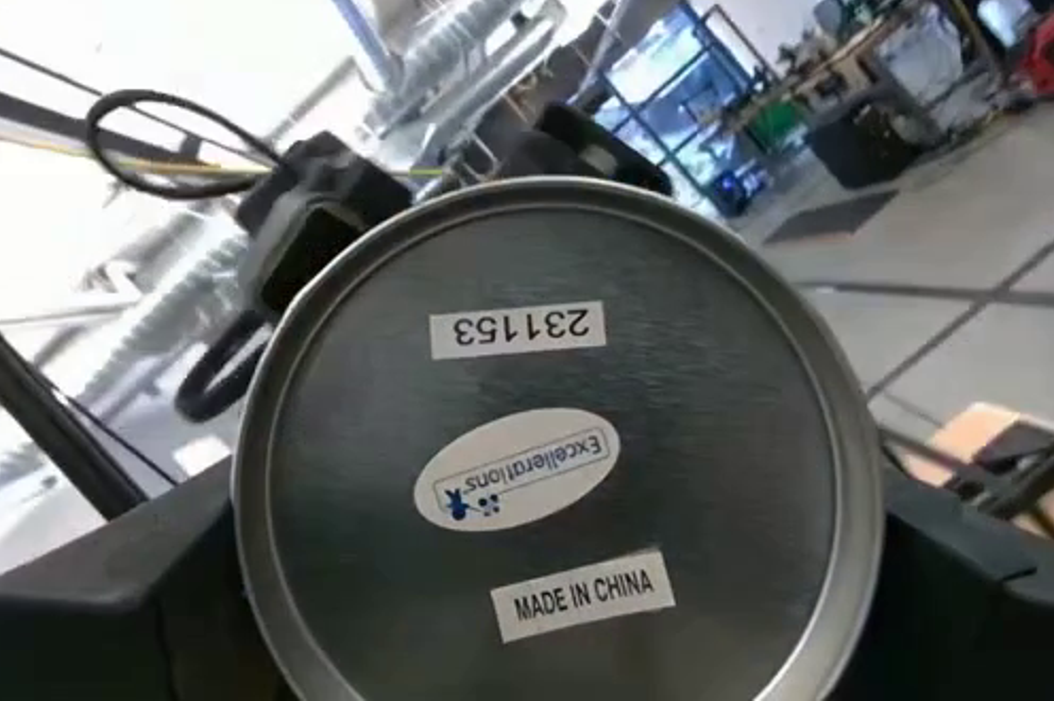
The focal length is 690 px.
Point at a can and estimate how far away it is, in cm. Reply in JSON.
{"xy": [557, 491], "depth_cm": 7.4}
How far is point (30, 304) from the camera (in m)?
4.309
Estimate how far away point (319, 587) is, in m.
0.074
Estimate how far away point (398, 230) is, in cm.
7.9
